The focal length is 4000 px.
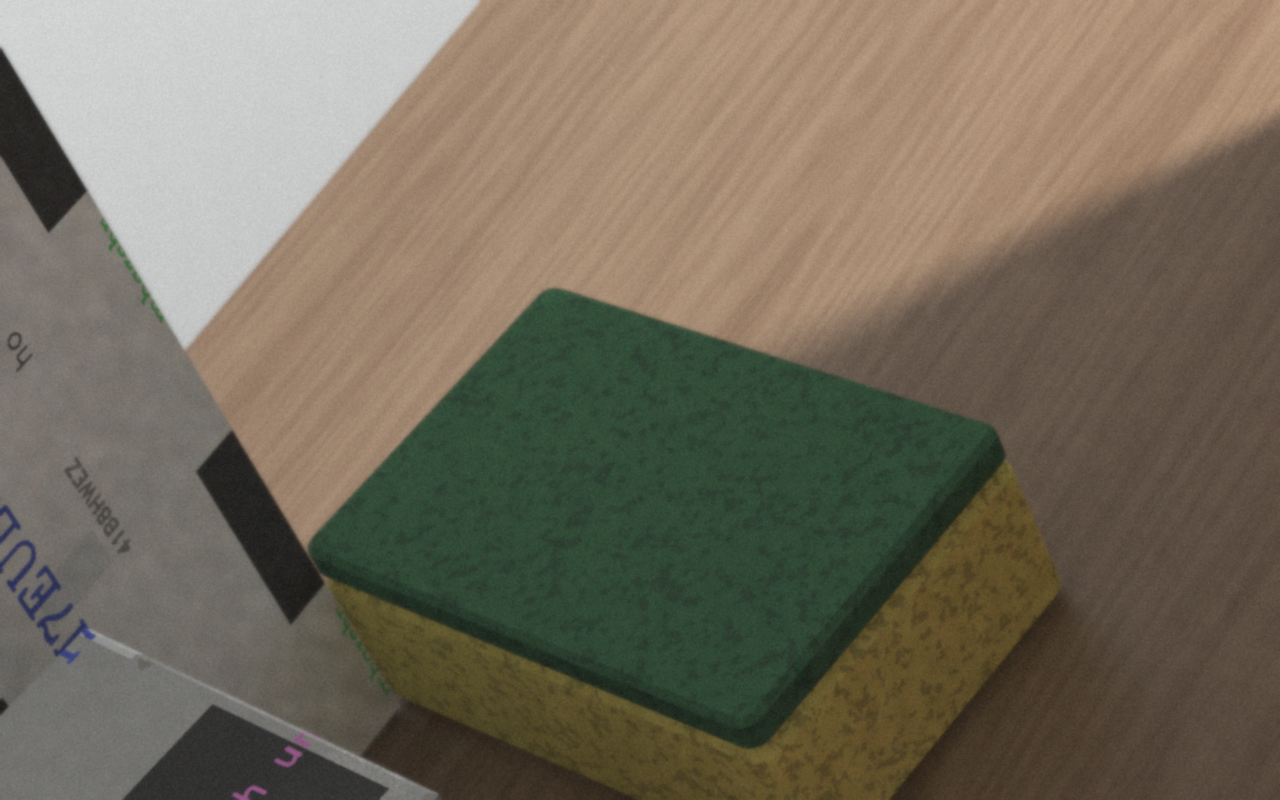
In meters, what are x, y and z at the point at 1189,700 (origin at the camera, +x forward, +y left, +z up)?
(0.525, -0.072, -0.039)

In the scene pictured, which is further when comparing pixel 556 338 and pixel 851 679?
pixel 556 338

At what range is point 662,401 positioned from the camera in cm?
55.6

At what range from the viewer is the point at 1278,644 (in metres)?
0.527

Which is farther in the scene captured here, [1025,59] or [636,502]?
[1025,59]

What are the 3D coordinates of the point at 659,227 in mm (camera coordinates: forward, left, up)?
(639, -3, 28)

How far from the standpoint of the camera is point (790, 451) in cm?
53.9

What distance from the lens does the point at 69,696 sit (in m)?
0.497

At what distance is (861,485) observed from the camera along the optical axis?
0.529 meters

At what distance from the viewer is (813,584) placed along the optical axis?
1.701 feet

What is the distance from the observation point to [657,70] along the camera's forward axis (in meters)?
0.670

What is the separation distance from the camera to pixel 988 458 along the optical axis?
0.527 m

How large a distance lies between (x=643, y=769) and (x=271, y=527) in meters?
0.062

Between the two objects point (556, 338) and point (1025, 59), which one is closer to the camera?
point (556, 338)

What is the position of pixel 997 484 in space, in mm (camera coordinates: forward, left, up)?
(531, -47, -11)

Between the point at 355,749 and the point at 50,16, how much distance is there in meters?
0.340

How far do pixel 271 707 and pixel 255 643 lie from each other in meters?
0.011

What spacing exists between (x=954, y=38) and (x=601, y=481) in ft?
0.434

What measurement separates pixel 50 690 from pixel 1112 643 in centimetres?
14.2

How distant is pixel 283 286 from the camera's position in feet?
2.180

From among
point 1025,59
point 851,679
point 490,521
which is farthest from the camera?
point 1025,59

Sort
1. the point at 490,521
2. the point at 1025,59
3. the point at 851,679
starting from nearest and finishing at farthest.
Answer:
the point at 851,679 → the point at 490,521 → the point at 1025,59

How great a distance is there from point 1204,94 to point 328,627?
0.160 meters
